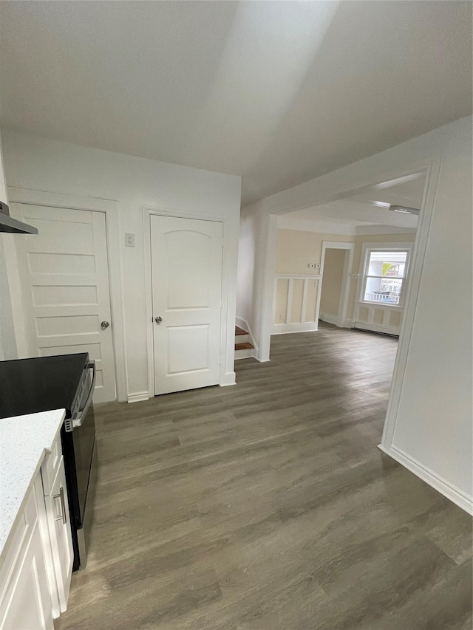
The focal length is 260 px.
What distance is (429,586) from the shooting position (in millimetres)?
1314

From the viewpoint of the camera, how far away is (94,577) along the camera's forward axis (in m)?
1.29

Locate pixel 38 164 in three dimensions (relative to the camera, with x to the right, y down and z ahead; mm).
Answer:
(-1645, -1254, 2178)

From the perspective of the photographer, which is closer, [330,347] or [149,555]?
[149,555]

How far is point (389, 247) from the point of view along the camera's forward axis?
19.9 ft

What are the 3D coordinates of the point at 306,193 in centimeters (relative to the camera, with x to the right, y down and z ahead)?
(81, -142, 304)

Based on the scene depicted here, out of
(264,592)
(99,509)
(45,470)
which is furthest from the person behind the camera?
(99,509)

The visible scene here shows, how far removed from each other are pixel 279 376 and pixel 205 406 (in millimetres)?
1290

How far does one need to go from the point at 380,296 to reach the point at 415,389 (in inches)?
198

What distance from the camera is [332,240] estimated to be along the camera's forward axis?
20.8 feet

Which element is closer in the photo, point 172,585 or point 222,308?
point 172,585

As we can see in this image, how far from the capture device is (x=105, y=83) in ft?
4.79

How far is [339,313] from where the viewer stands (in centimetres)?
707

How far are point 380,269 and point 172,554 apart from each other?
6.79 metres

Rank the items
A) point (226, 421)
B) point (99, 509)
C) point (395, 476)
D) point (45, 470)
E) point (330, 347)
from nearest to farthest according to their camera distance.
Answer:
point (45, 470), point (99, 509), point (395, 476), point (226, 421), point (330, 347)

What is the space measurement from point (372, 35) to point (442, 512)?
2.67 metres

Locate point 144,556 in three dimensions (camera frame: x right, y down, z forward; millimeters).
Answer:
(-489, 1285, 1392)

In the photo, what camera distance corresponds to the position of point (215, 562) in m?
1.38

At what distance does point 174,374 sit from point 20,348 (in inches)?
57.3

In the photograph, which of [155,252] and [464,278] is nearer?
[464,278]

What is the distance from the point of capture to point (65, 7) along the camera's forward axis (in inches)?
40.7

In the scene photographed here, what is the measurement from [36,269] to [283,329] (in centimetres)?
475

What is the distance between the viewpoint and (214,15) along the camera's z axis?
41.1 inches
